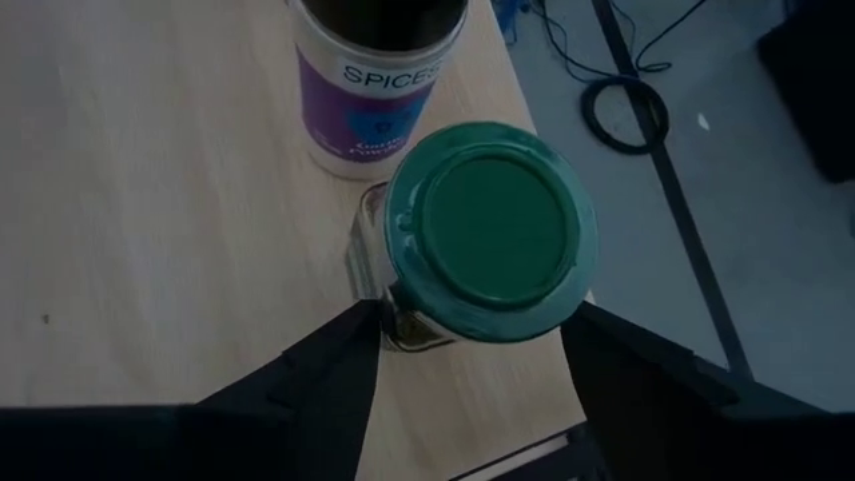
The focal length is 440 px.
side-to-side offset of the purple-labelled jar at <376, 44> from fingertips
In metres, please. 0.024m to the left.
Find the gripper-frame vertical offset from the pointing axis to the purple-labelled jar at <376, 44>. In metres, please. 0.064m up.
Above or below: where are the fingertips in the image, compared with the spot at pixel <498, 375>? Above.
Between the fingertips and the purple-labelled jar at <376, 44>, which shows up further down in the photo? The fingertips.
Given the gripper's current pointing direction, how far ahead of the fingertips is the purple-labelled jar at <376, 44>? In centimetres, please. 2.2cm.
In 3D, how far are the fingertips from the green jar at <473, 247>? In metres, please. 0.033m.
